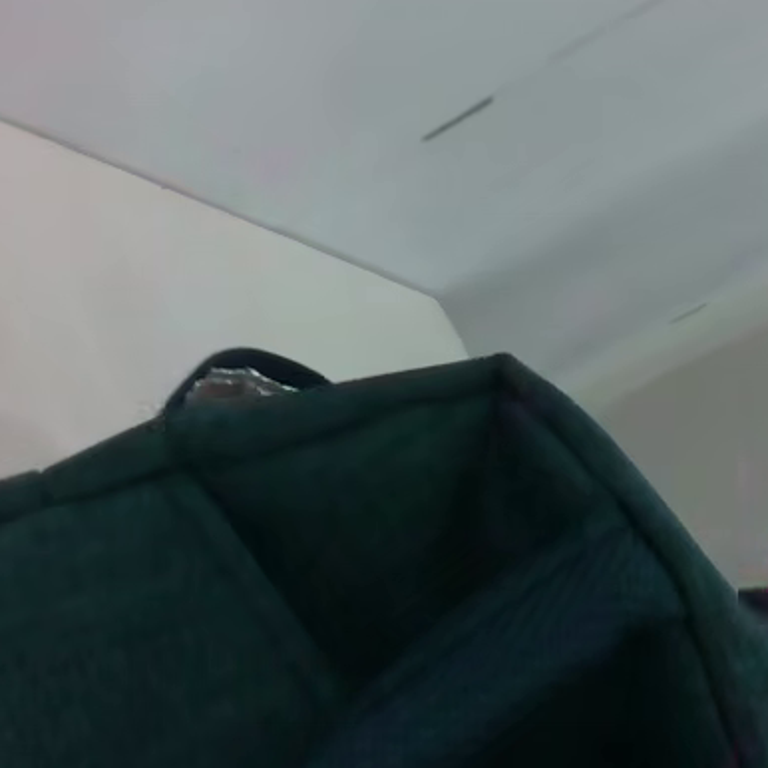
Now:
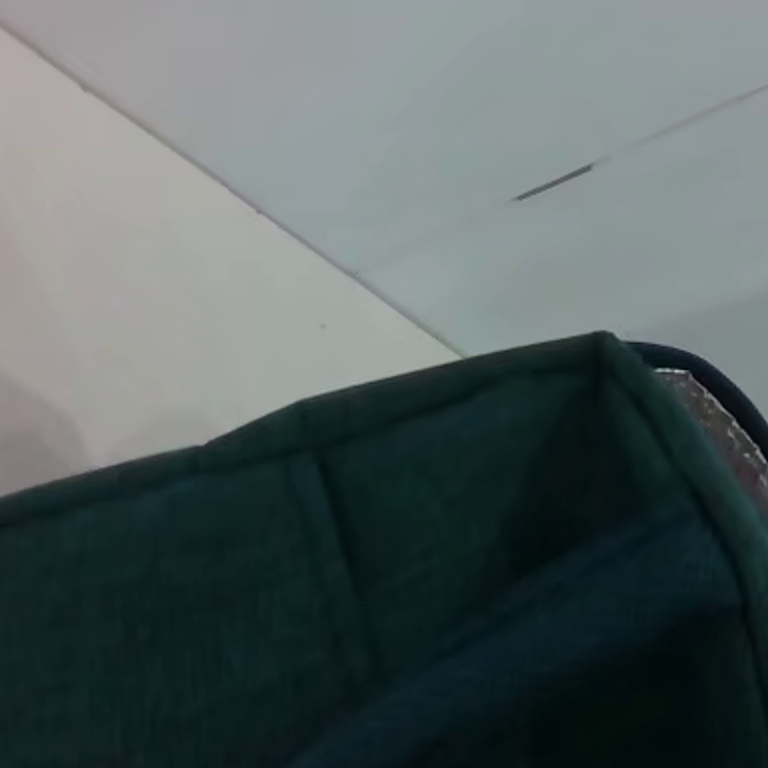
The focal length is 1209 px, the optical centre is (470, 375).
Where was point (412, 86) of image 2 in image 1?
[292, 56]
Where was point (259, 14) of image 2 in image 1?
[121, 16]
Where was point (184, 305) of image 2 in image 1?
[97, 303]
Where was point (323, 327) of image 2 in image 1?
[252, 290]
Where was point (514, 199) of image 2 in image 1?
[422, 140]
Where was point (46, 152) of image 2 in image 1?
out of view
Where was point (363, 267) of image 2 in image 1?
[288, 222]
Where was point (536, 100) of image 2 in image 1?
[419, 49]
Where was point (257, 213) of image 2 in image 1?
[169, 191]
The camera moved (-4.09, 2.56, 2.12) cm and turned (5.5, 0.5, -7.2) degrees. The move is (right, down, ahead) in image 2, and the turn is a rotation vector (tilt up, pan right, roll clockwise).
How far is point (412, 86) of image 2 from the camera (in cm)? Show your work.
Match in image 1: (292, 56)
Lens distortion: small
Corrected for the turn = (292, 56) rotated by (-5.5, -0.5, 7.2) degrees = (318, 157)
Parallax in x = 318 − 412 = -94 px
Pixels from centre = 318 − 470 = -152 px
Depth = (focal length × move right − pixels from centre × move ahead) ÷ parallax = (1209 × (-4.09) − (-152) × 2.12) ÷ (-94) = (-4944.81 − (-322.24)) ÷ (-94) = -4622.57 ÷ (-94) = 49.2 cm
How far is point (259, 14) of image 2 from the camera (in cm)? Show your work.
Match in image 1: (121, 16)
Lens distortion: small
Corrected for the turn = (121, 16) rotated by (-5.5, -0.5, 7.2) degrees = (158, 98)
Parallax in x = 158 − 259 = -101 px
Pixels from centre = 158 − 470 = -312 px
Depth = (focal length × move right − pixels from centre × move ahead) ÷ parallax = (1209 × (-4.09) − (-312) × 2.12) ÷ (-101) = (-4944.81 − (-661.44)) ÷ (-101) = -4283.37 ÷ (-101) = 42.4 cm
